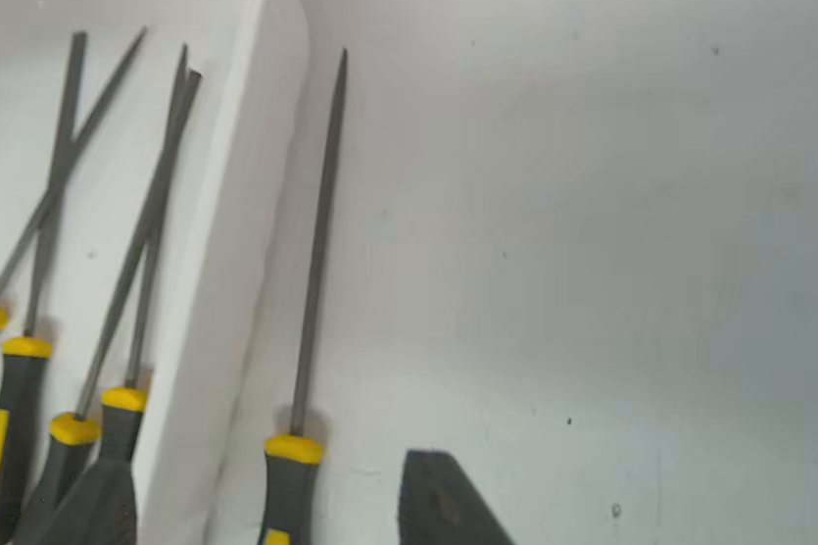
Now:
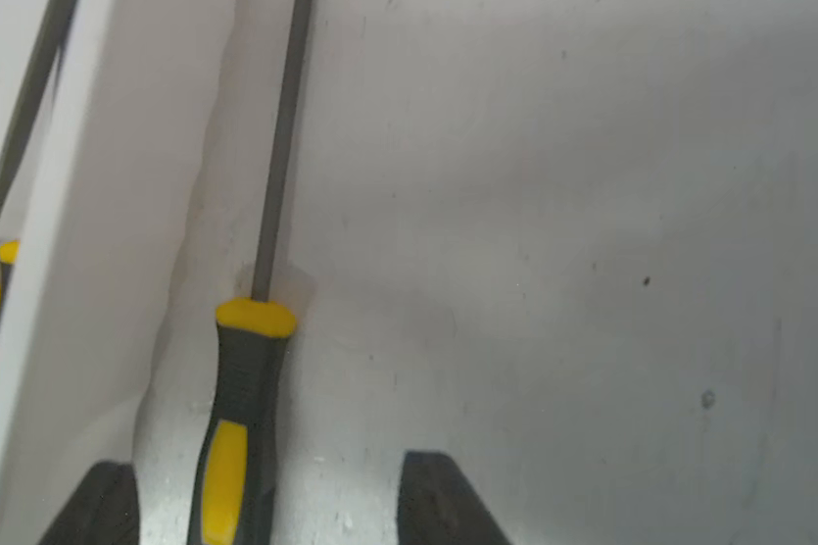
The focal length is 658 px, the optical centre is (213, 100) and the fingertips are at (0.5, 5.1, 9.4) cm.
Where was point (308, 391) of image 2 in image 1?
[333, 508]
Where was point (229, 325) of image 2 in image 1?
[275, 454]
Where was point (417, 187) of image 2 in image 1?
[407, 350]
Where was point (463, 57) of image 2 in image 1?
[436, 254]
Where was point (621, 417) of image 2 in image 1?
[557, 524]
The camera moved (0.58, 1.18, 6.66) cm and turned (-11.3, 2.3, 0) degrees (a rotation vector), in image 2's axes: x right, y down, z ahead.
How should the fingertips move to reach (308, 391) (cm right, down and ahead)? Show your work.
Same point in image 1: (333, 508)
Lens distortion: small, but non-square pixels can throw off triangulation
Depth by eye ≈ 13.8 cm
Right of the camera ≈ 2.0 cm
Down from the camera ≈ 5.7 cm
Offset = (right, down, depth) − fingertips = (2.0, 5.7, 13.8) − (0.5, 5.1, 9.4) = (1.5, 0.6, 4.4) cm
If I closed now, would that point be between the fingertips? no
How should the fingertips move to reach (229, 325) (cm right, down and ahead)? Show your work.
Same point in image 1: (275, 454)
Lens distortion: small, but non-square pixels can throw off triangulation
Depth by eye ≈ 13.2 cm
Right of the camera ≈ 0.3 cm
Down from the camera ≈ 4.2 cm
Offset = (right, down, depth) − fingertips = (0.3, 4.2, 13.2) − (0.5, 5.1, 9.4) = (-0.2, -0.9, 3.8) cm
If I closed now, would that point be between the fingertips? no
